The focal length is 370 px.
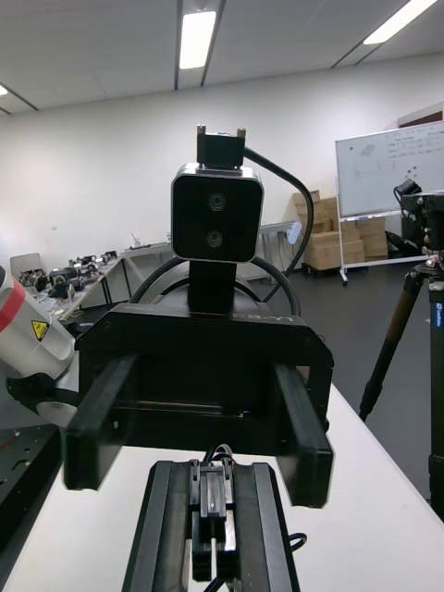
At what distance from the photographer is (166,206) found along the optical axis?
4932 mm

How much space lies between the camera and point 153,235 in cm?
499.2

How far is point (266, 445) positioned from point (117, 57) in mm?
4468

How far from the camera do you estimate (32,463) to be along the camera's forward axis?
176.9 cm

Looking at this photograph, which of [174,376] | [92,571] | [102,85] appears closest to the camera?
[174,376]

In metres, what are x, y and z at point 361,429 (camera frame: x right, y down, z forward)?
(0.330, 0.304, 0.828)

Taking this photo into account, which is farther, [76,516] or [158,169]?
[158,169]

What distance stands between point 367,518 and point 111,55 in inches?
171.04

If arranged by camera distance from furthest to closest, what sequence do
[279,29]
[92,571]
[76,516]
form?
1. [279,29]
2. [76,516]
3. [92,571]

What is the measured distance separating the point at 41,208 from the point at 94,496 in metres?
4.91

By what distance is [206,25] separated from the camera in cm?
334.6

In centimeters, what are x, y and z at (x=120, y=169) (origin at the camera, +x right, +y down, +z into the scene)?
(-128.1, -169.7, 482.8)

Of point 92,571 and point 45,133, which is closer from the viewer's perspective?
point 92,571

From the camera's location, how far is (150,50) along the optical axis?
3651 millimetres

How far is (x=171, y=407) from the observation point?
0.17 metres

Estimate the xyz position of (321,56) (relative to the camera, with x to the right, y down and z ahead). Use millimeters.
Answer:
(1291, -2969, 4443)

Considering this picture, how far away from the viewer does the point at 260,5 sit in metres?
3.21

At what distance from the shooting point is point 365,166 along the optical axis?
153.36 inches

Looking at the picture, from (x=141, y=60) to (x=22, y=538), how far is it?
4233 mm

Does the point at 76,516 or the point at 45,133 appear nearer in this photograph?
the point at 76,516

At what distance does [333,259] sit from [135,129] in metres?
3.05

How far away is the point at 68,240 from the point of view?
195.59 inches

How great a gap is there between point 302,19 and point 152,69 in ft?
5.48
